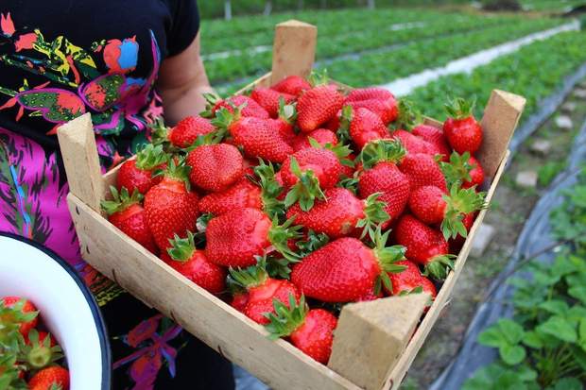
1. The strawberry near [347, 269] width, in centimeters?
4.0cm
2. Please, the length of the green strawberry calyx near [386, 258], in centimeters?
4.1cm
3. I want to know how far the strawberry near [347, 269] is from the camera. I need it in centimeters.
49.2cm
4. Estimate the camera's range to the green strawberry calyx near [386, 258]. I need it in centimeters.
50.5cm
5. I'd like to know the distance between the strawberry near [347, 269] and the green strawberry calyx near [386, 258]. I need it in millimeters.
29mm
